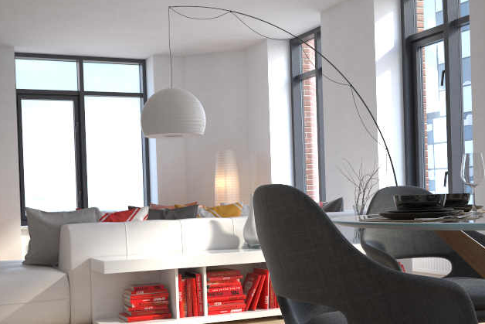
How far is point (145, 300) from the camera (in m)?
4.638
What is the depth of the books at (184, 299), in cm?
468.9
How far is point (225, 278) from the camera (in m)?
4.790
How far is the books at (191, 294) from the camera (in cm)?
470.9
